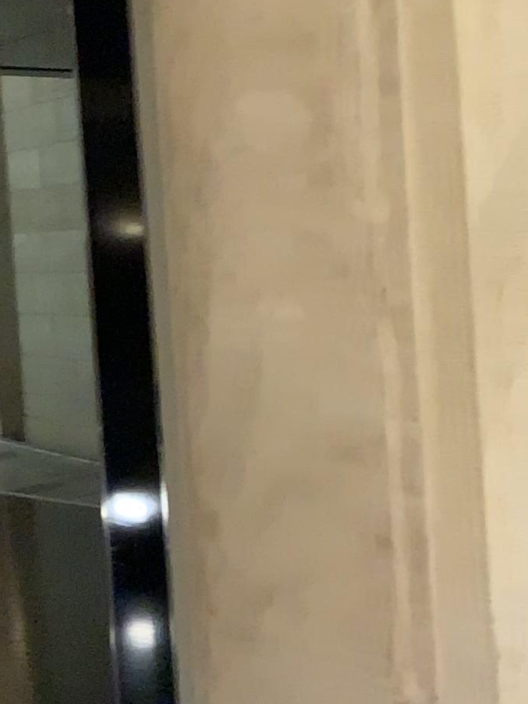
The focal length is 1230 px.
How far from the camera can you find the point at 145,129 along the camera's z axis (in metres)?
2.98

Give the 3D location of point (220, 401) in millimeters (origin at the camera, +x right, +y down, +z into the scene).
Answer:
(-101, 114, 2925)

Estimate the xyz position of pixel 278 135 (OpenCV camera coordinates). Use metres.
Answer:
(0.03, -0.48, 2.73)

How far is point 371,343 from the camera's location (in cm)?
265

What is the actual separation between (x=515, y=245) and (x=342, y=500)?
2.20 feet

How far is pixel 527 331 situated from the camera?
263 cm

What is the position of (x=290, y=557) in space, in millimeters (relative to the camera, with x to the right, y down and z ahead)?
(61, 465, 2848)

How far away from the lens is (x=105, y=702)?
146 inches

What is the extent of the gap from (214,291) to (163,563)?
0.72m

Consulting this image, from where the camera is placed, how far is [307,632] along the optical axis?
2.84 metres

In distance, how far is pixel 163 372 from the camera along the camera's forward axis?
302 centimetres

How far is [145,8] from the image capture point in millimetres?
2935

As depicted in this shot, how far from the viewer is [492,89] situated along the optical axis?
2.54m

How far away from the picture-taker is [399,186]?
2.60 meters
